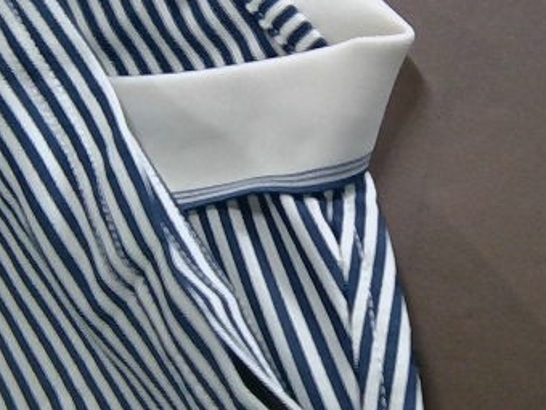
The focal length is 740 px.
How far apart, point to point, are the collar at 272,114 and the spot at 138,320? about 7 cm
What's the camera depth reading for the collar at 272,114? about 21 cm
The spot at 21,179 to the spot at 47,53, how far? about 4 cm
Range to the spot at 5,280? about 22 cm
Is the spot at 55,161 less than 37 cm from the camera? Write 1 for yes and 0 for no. 1
